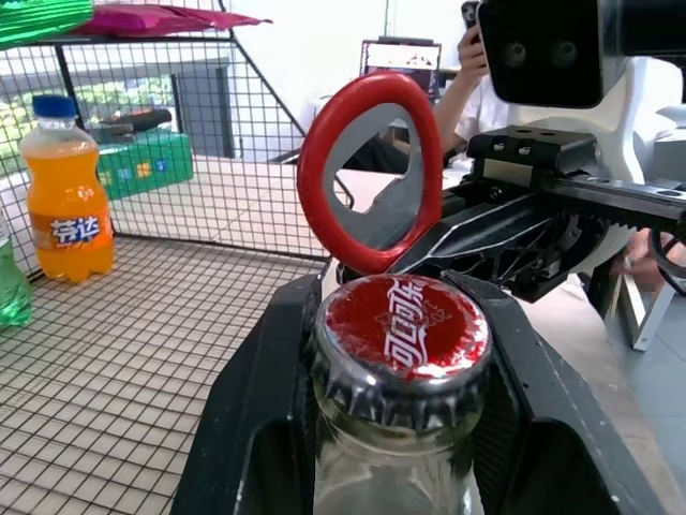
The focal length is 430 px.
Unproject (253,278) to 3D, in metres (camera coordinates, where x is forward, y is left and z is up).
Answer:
(0.396, 0.084, -0.017)

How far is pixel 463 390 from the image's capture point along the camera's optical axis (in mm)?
62

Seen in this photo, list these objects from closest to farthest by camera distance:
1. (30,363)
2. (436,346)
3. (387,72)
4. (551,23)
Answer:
1. (436,346)
2. (387,72)
3. (551,23)
4. (30,363)

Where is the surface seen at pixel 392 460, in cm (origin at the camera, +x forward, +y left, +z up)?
(6.5, -0.8, -3.1)

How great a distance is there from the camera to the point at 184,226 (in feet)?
1.624

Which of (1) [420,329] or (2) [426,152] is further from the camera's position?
(2) [426,152]

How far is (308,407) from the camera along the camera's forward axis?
0.065 metres

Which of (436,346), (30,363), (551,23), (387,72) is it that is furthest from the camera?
(30,363)

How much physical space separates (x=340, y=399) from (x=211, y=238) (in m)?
0.430

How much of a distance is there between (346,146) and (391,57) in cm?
164.5

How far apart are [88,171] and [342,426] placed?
0.372 metres

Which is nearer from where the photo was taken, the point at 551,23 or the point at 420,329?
the point at 420,329

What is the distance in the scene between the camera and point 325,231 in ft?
0.284

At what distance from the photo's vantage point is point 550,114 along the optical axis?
6.14 inches

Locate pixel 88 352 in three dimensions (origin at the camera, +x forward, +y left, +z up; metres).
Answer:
(0.301, 0.183, -0.066)

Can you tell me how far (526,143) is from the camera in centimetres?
13.9

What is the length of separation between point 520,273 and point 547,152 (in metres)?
0.041

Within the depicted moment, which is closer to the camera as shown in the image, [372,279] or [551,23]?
[372,279]

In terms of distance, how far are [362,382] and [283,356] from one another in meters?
0.013

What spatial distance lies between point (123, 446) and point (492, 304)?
23.8cm

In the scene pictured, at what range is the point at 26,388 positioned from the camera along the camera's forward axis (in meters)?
0.271

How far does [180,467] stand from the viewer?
0.227 metres

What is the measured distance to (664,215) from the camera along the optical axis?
0.381 ft
